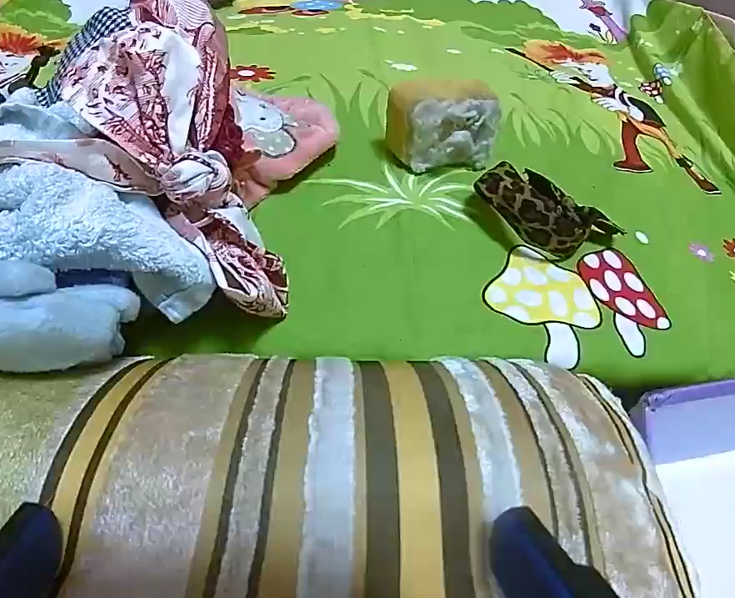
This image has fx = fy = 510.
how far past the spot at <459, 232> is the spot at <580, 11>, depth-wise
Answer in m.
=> roughly 0.301 m
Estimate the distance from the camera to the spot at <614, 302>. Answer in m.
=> roughly 0.255 m
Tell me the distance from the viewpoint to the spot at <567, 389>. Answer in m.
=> roughly 0.168 m
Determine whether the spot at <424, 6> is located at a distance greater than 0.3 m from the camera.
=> yes
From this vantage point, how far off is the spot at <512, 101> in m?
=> roughly 0.384 m
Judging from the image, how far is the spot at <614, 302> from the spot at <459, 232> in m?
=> roughly 0.093 m
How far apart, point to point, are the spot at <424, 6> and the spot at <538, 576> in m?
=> roughly 0.603 m
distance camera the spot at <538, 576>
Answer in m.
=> roughly 0.087 m
